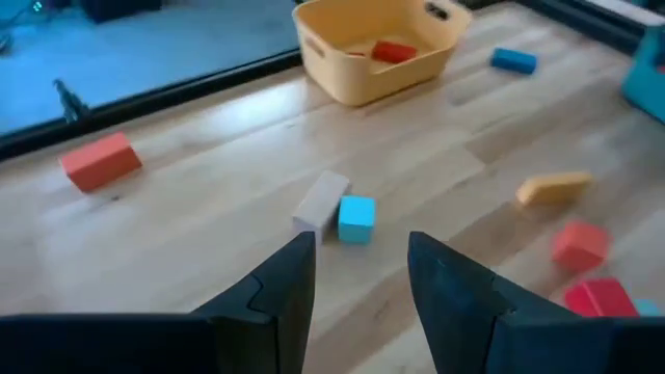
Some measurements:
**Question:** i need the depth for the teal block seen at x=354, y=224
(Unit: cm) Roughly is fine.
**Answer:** about 29 centimetres

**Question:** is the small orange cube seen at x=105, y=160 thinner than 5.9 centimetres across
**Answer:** yes

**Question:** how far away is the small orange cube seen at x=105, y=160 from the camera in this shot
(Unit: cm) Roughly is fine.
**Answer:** about 33 centimetres

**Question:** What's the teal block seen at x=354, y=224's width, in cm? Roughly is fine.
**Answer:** about 3 centimetres

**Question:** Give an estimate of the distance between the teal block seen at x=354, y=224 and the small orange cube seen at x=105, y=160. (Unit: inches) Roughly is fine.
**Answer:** about 10 inches

